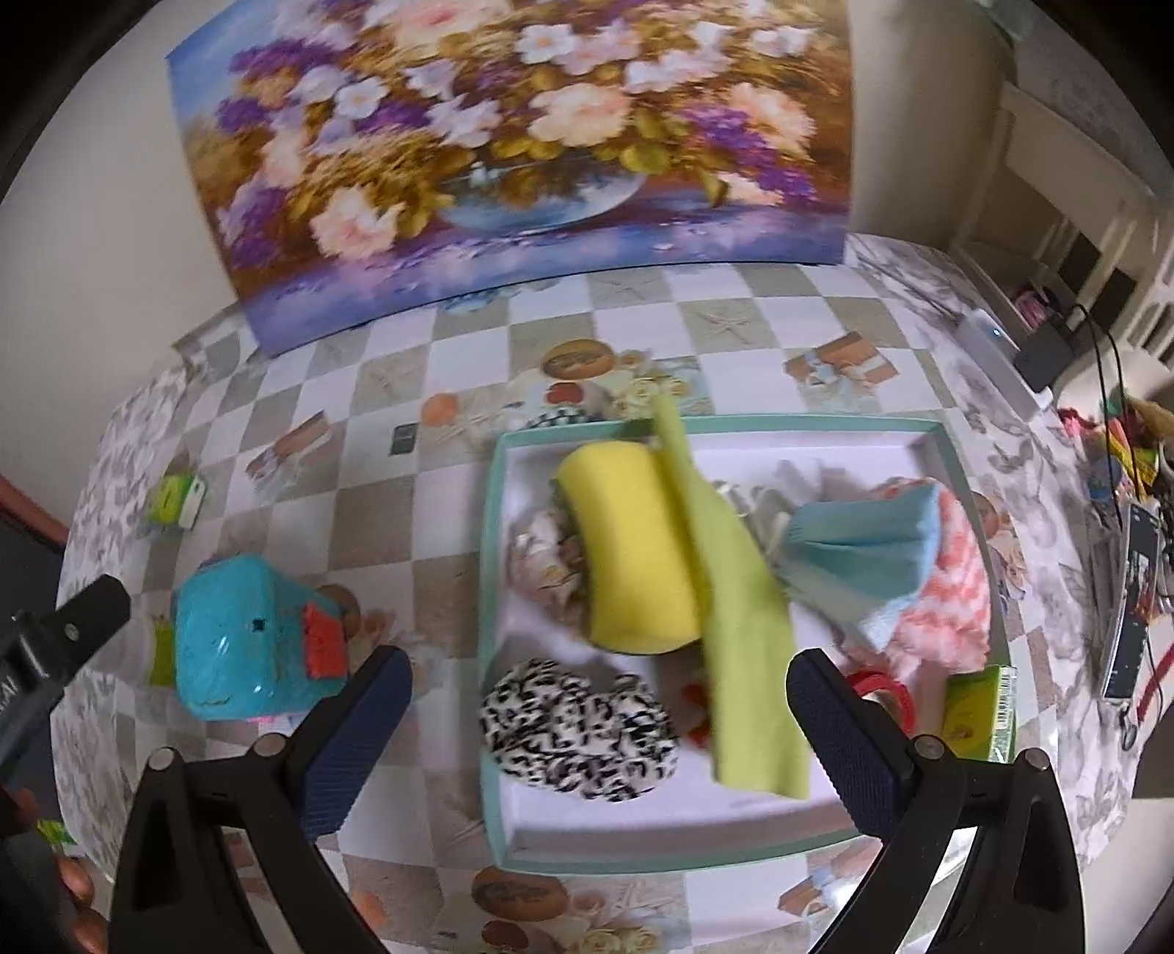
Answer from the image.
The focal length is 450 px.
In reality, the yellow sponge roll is 48 millimetres wide.
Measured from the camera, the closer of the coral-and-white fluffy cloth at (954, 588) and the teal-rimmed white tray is the coral-and-white fluffy cloth.
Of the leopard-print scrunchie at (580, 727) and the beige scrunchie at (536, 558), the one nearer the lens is the leopard-print scrunchie.
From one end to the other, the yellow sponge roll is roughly 97 millimetres.
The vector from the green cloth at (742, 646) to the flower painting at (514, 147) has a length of 367 millimetres.
